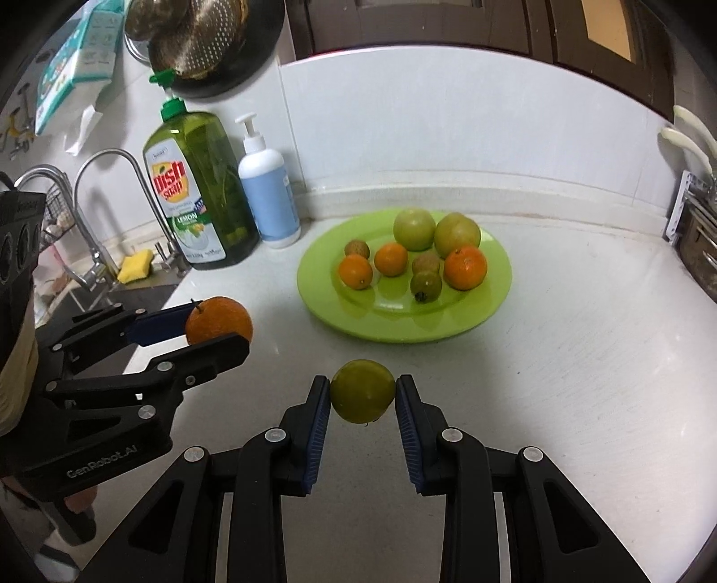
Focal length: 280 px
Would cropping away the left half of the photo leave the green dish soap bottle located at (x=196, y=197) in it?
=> no
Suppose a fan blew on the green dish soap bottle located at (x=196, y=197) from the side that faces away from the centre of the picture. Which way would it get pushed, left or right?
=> right
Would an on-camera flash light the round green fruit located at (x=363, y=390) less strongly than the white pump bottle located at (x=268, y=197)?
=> no
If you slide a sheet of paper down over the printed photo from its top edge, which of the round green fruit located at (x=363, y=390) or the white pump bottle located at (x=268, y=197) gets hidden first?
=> the white pump bottle
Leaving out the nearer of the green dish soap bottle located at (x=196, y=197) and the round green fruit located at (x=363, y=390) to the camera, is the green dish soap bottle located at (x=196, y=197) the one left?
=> yes
